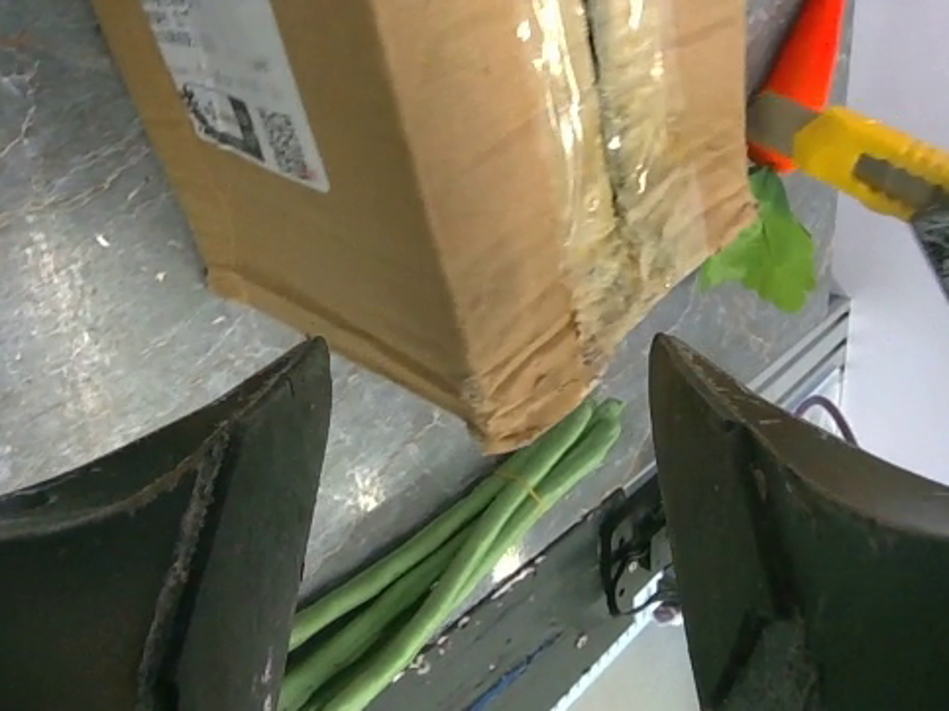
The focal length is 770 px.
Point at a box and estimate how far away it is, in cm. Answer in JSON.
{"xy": [429, 46], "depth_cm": 13.1}
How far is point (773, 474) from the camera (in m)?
0.08
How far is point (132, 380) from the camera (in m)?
0.24
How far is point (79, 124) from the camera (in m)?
0.21
